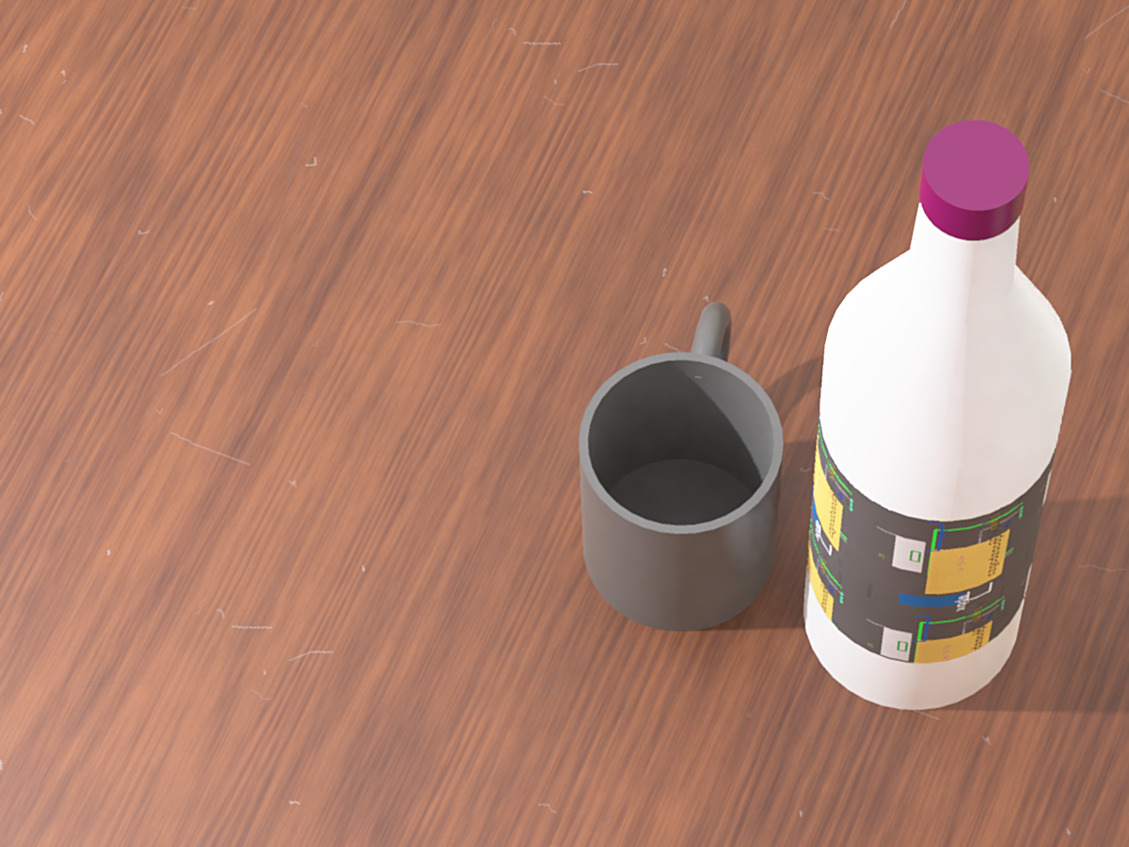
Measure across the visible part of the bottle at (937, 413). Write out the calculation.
True size ≈ 7.4 cm
Opposite edges: (821, 390), (1056, 437)
Apparent size = √((1056 - 821)² + (437 - 390)²) = 240 px
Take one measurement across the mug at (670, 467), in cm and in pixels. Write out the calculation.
True size ≈ 6.8 cm
Opposite edges: (581, 471), (781, 463)
Apparent size = √((781 - 581)² + (471 - 463)²) = 200 px
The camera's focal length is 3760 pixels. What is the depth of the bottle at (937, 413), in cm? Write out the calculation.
Depth = focal length × true size / apparent size = 3760 × 7.4 / 240 = 115.9 cm
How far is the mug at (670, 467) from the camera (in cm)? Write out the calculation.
Depth = focal length × true size / apparent size = 3760 × 6.8 / 200 = 127.8 cm
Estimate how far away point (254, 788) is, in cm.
130.3
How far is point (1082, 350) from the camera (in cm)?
137.6
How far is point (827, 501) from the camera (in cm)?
121.8
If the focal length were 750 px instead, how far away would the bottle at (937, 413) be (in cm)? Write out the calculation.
Depth = focal length × true size / apparent size = 750 × 7.4 / 240 = 23.1 cm
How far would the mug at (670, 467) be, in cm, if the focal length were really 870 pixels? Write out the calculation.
Depth = focal length × true size / apparent size = 870 × 6.8 / 200 = 29.6 cm
